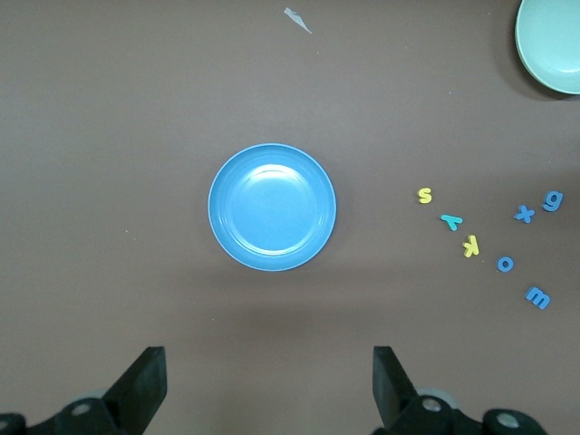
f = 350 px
i need the depth for the blue plate seen at (x=273, y=201)
A rough figure will do. Spell it out. Five hundred sixty millimetres
Does the blue plate seen at (x=273, y=201) have a width larger than 80 millimetres? True or false? True
